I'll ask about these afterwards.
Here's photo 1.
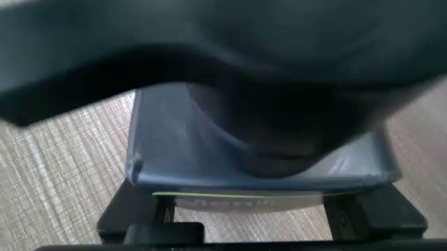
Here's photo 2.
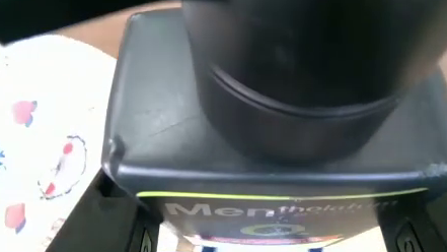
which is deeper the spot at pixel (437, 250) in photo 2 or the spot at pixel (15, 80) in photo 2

spot at pixel (15, 80) in photo 2

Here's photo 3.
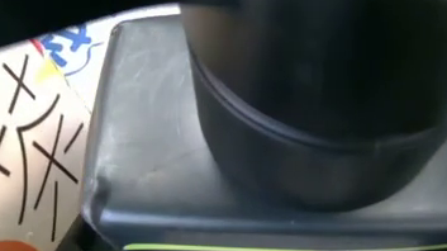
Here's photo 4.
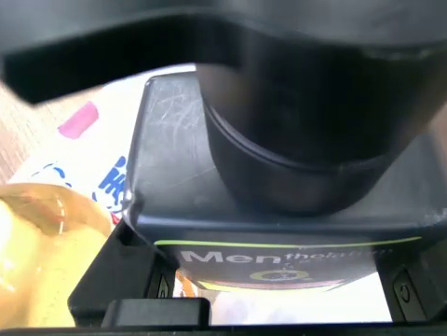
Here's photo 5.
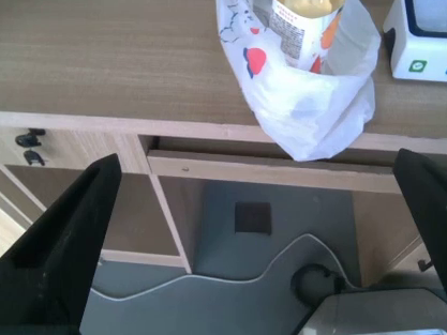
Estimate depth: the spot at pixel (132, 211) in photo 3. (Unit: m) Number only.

0.060

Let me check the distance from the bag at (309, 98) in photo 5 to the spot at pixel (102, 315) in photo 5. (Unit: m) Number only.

0.853

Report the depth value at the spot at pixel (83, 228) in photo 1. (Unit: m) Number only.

0.114

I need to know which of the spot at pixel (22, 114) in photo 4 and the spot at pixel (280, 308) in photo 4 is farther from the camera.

spot at pixel (22, 114) in photo 4

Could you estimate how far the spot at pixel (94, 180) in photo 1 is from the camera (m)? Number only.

0.124

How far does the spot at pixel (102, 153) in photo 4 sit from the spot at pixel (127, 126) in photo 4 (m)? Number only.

0.023

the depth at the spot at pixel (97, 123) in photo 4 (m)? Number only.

0.189

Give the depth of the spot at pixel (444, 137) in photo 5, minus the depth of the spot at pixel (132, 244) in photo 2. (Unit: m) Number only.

0.318

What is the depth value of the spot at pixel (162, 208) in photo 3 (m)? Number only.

0.060

